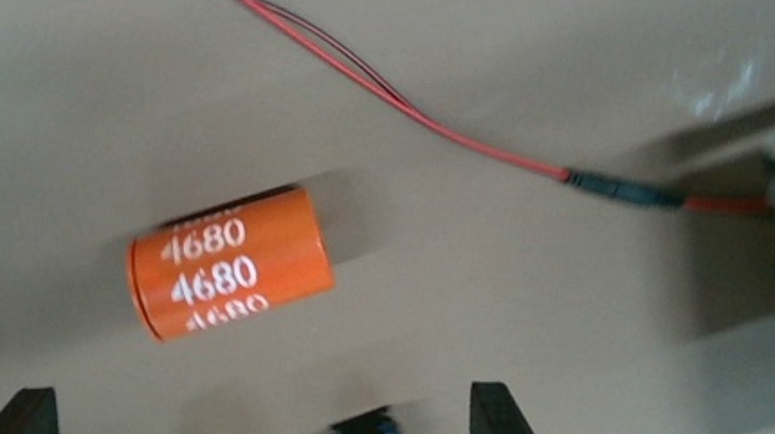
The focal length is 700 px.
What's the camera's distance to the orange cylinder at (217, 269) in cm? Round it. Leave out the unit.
28
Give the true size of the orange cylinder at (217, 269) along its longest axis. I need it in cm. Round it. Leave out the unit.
8
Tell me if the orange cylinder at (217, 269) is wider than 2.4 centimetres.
yes
